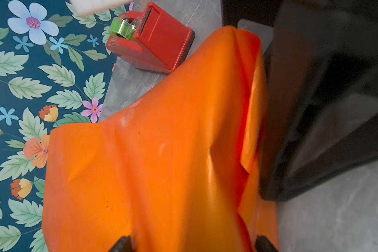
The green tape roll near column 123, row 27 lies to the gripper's left.
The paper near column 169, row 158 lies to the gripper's left.
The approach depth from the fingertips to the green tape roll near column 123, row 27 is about twenty-five centimetres.
